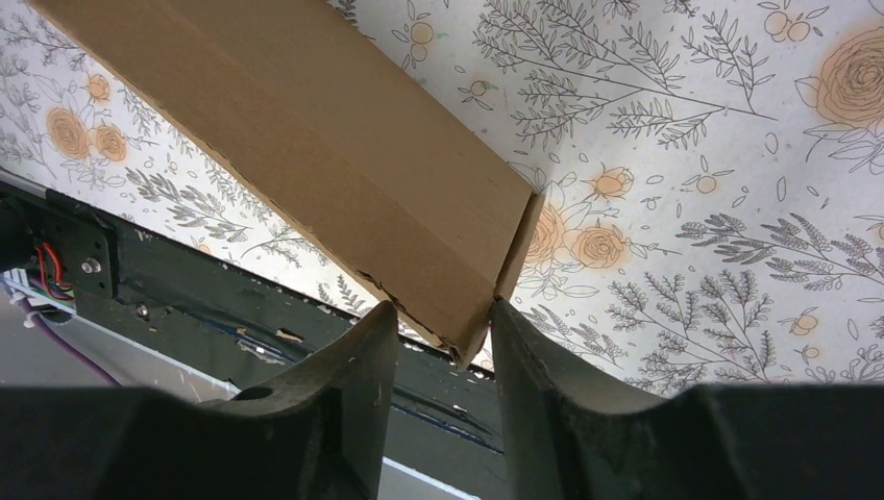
Question: Tell me if the box at (x=268, y=80) is further right than the fingers. Answer in JSON.
Answer: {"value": false}

Question: Looking down the gripper's axis, how far ahead of the tips is the box at (x=268, y=80) in metres? Answer in JSON.
Answer: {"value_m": 0.059}

